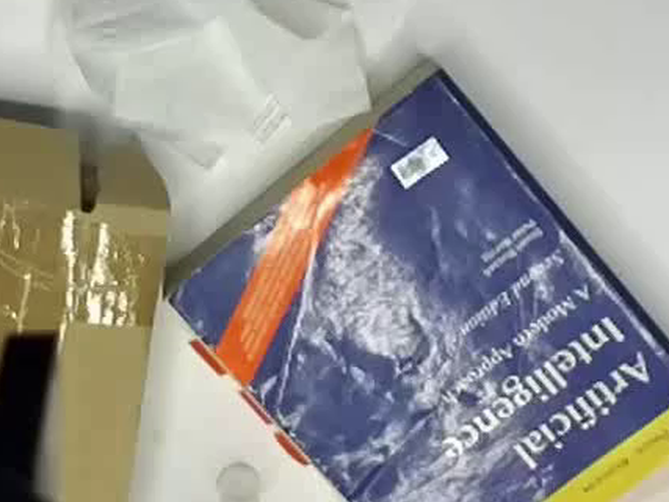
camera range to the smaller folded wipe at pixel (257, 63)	24 inches
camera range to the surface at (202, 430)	26 inches
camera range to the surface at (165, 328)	25 inches
